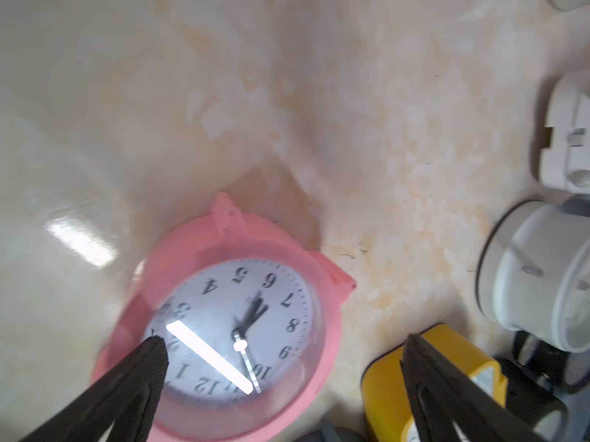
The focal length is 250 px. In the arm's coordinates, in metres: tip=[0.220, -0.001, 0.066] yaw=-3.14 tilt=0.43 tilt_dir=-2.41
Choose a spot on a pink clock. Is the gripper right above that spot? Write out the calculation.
Pink clock: pixel (241, 329)
Spot straight below the gripper: (263, 313)
Error right in the image: about -0.010 m
Error up in the image: about -0.006 m
Image right, in the arm's axes = (cos(yaw), sin(yaw)) = (cos(-3.14), sin(-3.14)) = (-1.000, -0.002)
Image up, in the arm's axes = (-sin(yaw), cos(yaw)) = (0.002, -1.000)
Move = error right * image right + error up * image up = -0.010 * (-1.000, -0.002) + (-0.006) * (0.002, -1.000) = (0.010, 0.006) m
Goal = tip + move = (0.220, -0.001) + (0.010, 0.006) = (0.230, 0.005) m
Length of the move = sqrt(0.010^2 + 0.006^2) = 0.012 m
Lined up (within 0.02 m)? 0.012 < 0.02, so yes
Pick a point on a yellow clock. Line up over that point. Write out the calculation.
Yellow clock: pixel (382, 390)
Spot straight below the gripper: (263, 313)
Error right in the image: about 0.092 m
Error up in the image: about -0.086 m
Image right, in the arm's axes = (cos(yaw), sin(yaw)) = (cos(-3.14), sin(-3.14)) = (-1.000, -0.002)
Image up, in the arm's axes = (-sin(yaw), cos(yaw)) = (0.002, -1.000)
Move = error right * image right + error up * image up = 0.092 * (-1.000, -0.002) + (-0.086) * (0.002, -1.000) = (-0.092, 0.086) m
Goal = tip + move = (0.220, -0.001) + (-0.092, 0.086) = (0.128, 0.085) m
Length of the move = sqrt((-0.092)^2 + 0.086^2) = 0.126 m
Lined up already (within 0.02 m)? 0.126 >= 0.02, so no
